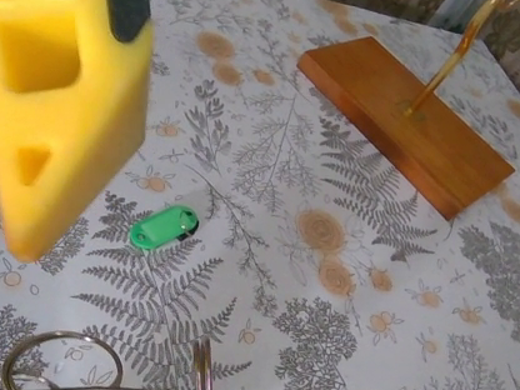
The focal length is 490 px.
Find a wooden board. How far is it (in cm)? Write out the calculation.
Position in the image: (433, 146)
Edge pixels: (331, 45), (482, 196)
Span in pixels = √((482 − 331)² + (196 − 45)²) = 214 px
Physical span ≈ 21.1 cm
Depth = focal length × physical span ÷ span in pixels = 490 × 21.1 ÷ 214 = 48.3 cm
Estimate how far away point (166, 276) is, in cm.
30.8
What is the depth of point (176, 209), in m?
0.33
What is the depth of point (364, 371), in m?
0.32
